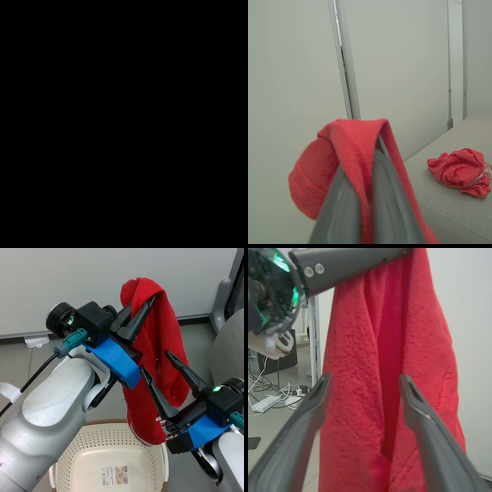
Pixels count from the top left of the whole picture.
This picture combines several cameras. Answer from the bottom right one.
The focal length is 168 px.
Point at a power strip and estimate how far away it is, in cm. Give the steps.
Pixel: (269, 404)
Endpoints: (252, 411), (279, 396)
Apparent size = √((279 − 252)² + (411 − 396)²) = 31 px
Actual size ≈ 21.4 cm
Distance = focal length × actual size ÷ apparent size = 168 × 21.4 ÷ 31 = 116.0 cm
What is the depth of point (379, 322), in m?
0.114
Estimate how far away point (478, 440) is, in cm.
61.9
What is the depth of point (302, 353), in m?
2.836
